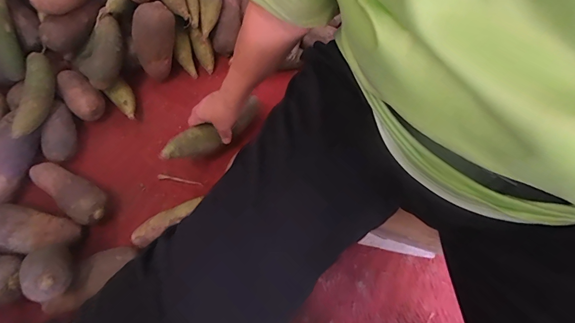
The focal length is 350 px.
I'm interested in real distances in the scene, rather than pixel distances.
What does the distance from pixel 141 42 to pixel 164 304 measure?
610 mm

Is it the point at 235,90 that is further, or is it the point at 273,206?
the point at 235,90

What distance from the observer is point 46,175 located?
0.615 meters

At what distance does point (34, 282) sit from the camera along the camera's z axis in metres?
0.454

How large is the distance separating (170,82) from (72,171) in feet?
0.939

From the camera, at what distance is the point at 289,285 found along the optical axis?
28.4 cm

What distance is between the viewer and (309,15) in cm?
35.0

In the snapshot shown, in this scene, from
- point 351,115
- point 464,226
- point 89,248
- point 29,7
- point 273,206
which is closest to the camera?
point 273,206

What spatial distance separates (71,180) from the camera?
61.8 centimetres

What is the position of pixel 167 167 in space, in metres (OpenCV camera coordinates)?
(-0.250, 0.012, 0.700)

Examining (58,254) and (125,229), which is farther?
(125,229)

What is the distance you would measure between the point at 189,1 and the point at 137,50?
0.154 m

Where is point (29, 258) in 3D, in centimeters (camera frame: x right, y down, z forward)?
(-37.1, 14.1, 47.1)

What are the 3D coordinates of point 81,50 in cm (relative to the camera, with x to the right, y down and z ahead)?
(-46.7, -25.2, 73.0)

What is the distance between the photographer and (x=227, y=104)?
1.824 feet

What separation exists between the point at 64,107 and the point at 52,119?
4.4cm

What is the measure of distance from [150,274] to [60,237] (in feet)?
1.475

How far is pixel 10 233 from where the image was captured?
0.546 meters

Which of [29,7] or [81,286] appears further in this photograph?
[29,7]

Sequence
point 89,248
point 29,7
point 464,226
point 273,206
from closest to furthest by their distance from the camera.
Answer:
1. point 273,206
2. point 464,226
3. point 89,248
4. point 29,7

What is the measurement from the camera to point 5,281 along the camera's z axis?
51.6cm

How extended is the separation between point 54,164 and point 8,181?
0.081 meters

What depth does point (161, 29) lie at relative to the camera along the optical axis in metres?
0.668
